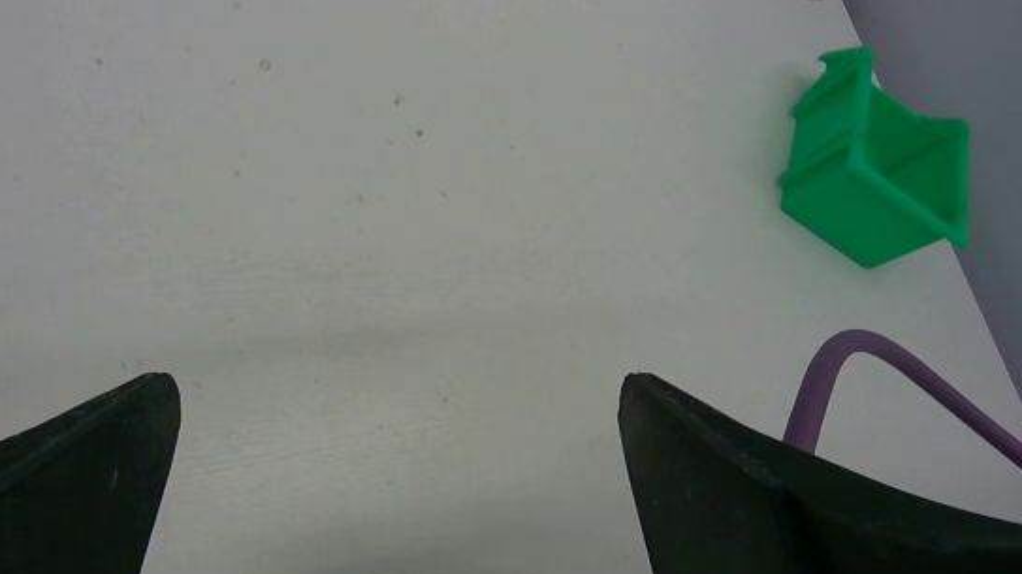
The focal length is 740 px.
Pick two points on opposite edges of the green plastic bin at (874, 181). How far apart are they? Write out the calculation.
Real size ≈ 17.8 cm
Opposite edges: (795, 107), (967, 229)
Size in pixels = sqrt((967 - 795)^2 + (229 - 107)^2) = 211 px
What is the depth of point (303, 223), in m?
0.439
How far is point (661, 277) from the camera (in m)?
0.536
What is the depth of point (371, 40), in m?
0.509
